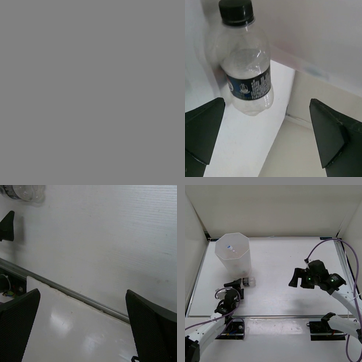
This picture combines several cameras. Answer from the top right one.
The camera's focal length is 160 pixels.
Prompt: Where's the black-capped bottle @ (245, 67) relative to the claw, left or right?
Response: left

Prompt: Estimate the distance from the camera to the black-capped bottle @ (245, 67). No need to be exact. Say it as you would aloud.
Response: six inches

